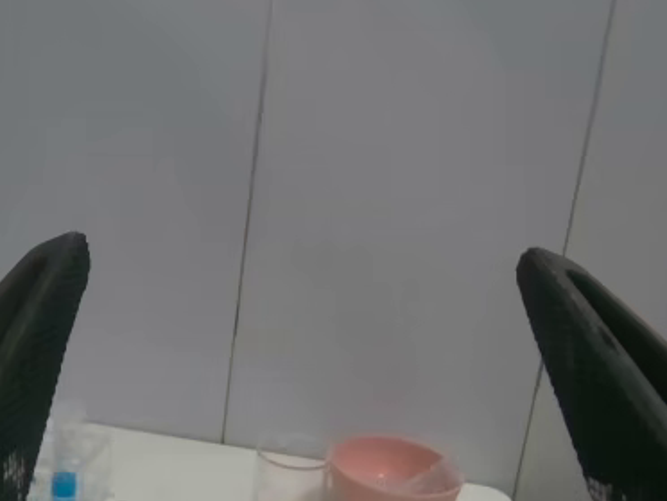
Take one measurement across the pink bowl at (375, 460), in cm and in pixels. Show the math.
Real size ≈ 14.1 cm
Edges: (334, 486), (459, 486)
Apparent size = 459 - 334 = 125 px
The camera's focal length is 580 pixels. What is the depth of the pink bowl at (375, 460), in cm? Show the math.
Depth = focal length * real size / apparent size = 580 * 14.1 / 125 = 65.4 cm
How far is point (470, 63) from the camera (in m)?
0.701
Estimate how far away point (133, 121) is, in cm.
75.9
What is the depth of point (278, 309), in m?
0.778
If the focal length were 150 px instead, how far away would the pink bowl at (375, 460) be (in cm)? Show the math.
Depth = focal length * real size / apparent size = 150 * 14.1 / 125 = 16.9 cm
